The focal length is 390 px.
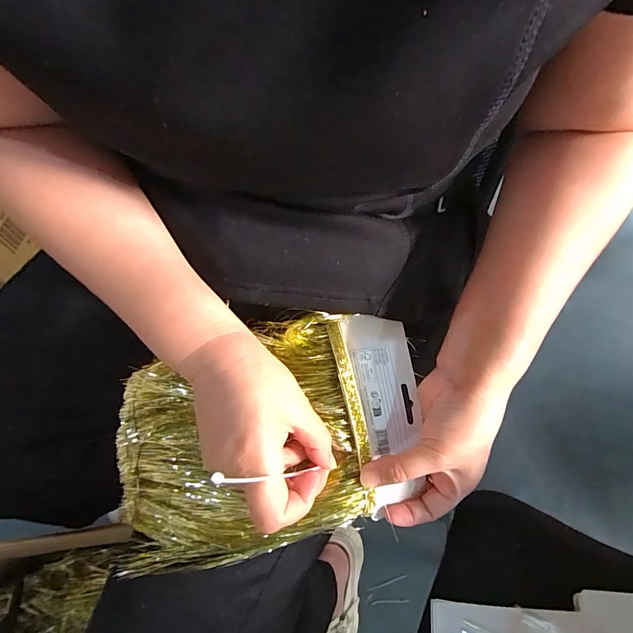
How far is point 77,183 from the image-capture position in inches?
10.71

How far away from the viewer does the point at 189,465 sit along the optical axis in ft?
0.90

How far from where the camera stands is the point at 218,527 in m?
0.26

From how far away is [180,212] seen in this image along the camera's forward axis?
0.963 ft

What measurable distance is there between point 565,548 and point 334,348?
1.059 feet

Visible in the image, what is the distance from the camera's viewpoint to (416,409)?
12.01 inches

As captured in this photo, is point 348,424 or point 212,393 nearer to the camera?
point 212,393

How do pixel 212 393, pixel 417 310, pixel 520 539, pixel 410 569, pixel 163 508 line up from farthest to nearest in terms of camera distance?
pixel 410 569
pixel 520 539
pixel 417 310
pixel 163 508
pixel 212 393

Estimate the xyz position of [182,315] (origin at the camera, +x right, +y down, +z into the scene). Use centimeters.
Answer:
(-8.4, 0.1, 25.3)

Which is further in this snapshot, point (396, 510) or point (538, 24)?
point (396, 510)

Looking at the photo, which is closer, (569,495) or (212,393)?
(212,393)

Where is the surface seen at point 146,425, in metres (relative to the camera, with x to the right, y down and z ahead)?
(-0.126, 0.083, 0.294)

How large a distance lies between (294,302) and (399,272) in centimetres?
8.9

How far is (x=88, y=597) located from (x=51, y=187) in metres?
0.63

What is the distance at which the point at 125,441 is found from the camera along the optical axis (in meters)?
0.29

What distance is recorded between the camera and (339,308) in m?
0.31

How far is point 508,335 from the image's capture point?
0.26 metres

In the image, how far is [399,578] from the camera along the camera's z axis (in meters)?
0.71

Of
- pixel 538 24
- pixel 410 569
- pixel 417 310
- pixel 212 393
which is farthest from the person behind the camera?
pixel 410 569

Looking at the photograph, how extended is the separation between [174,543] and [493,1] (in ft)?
1.13

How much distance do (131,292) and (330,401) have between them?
0.512ft

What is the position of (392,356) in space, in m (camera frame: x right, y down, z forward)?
(0.065, 0.035, 0.320)

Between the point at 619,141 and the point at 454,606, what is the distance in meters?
0.39
